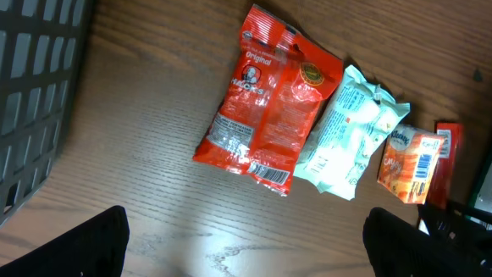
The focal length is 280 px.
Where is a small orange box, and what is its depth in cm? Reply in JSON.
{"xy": [414, 145], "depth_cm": 27.1}
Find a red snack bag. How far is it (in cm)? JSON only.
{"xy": [288, 73], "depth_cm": 25.8}
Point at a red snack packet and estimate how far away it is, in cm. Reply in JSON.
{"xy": [450, 130], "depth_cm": 31.9}
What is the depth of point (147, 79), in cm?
28.2
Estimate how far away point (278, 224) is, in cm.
33.2
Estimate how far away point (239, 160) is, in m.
0.276
